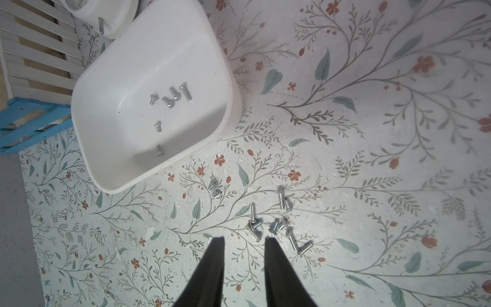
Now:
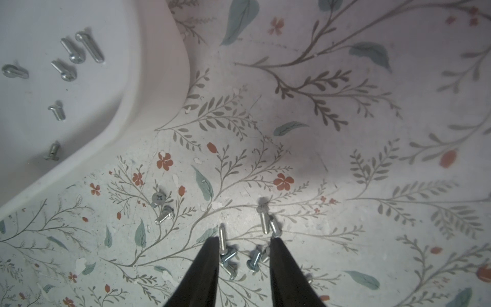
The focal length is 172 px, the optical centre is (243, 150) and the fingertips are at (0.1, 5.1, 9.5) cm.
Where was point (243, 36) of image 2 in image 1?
[273, 90]
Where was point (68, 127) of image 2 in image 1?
[162, 136]
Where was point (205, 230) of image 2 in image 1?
[241, 207]
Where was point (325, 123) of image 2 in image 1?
[319, 140]
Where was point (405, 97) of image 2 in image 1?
[365, 127]
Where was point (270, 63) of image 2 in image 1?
[287, 105]
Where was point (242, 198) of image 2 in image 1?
[267, 185]
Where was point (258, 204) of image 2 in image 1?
[278, 190]
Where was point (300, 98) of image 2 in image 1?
[304, 125]
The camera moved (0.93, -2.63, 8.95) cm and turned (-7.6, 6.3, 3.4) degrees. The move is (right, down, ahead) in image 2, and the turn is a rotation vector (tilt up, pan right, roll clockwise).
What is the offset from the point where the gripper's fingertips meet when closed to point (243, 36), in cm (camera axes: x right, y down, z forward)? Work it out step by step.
In image 1: (273, 90)
Lens distortion: small
Corrected for the turn = (273, 90) rotated by (7.6, -6.3, -3.4) degrees = (251, 63)
Parallax in y = 63 - 36 = 27 px
Pixels from centre = 63 - 150 = -87 px
Depth = (focal length · move down - pixels from centre · move ahead) / parallax = (172 · (-2.63) - (-87) · 8.95) / 27 = (-452.36 - (-778.65)) / 27 = 326.29 / 27 = 12.1 cm
Right of the camera ≈ 0.0 cm
Down from the camera ≈ -7.4 cm
From the fingertips = (right, down, depth) - fingertips = (0.0, -7.4, 12.1) - (0.1, 5.1, 9.5) = (-0.1, -12.5, 2.6) cm
Between the fingers? no
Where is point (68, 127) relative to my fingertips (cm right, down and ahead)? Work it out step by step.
In image 1: (162, 136)
Lens distortion: small
Corrected for the turn = (162, 136) rotated by (7.6, -6.3, -3.4) degrees = (134, 117)
Parallax in x = 134 - 68 = 66 px
Pixels from centre = 134 - 243 = -109 px
Depth = (focal length · move right - pixels from centre · move ahead) / parallax = (172 · 0.93 - (-109) · 8.95) / 66 = (159.96 - (-975.55)) / 66 = 1135.51 / 66 = 17.2 cm
Right of the camera = (x - centre x) · depth / focal length = (68 - 243) · 17.2 / 172 = -17.5 cm
Down from the camera = (y - centre y) · depth / focal length = (127 - 150) · 17.2 / 172 = -2.3 cm
From the fingertips = (right, down, depth) - fingertips = (-17.5, -2.3, 17.2) - (0.1, 5.1, 9.5) = (-17.6, -7.4, 7.7) cm
Between the fingers? no
